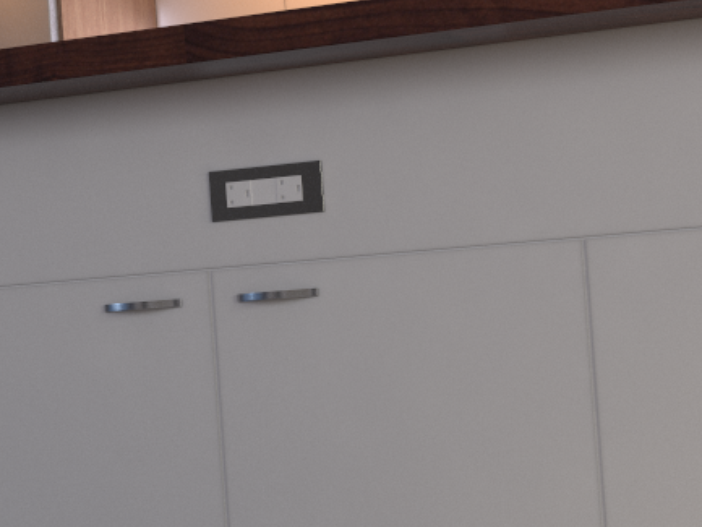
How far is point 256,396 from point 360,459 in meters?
0.17

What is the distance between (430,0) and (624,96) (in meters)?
0.26

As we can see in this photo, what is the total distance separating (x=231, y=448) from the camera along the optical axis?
76.8 inches

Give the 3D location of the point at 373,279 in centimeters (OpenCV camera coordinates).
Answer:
(3, 2, 187)

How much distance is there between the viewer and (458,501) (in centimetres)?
182

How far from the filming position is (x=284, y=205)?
6.29 ft

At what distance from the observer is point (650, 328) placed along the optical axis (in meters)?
1.72

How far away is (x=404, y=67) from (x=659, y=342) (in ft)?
1.58

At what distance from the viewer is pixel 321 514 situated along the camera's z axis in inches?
74.7

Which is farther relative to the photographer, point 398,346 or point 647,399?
point 398,346

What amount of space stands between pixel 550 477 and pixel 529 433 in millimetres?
61

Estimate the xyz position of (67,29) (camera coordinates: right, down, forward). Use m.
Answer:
(-0.86, -0.72, 4.60)

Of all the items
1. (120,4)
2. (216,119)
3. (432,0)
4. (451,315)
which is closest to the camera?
(432,0)

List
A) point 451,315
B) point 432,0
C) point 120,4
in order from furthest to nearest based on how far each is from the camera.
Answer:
point 120,4, point 451,315, point 432,0

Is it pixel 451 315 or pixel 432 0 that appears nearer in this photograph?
pixel 432 0

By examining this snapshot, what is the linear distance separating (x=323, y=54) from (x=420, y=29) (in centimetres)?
16

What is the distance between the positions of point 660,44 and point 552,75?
0.14m

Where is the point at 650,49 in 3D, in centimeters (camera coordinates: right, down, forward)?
(36, -26, 172)

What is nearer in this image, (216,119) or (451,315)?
(451,315)

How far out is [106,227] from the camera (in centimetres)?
203

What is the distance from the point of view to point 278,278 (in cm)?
192

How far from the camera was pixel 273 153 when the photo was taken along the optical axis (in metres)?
1.93

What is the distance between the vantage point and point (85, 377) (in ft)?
6.70
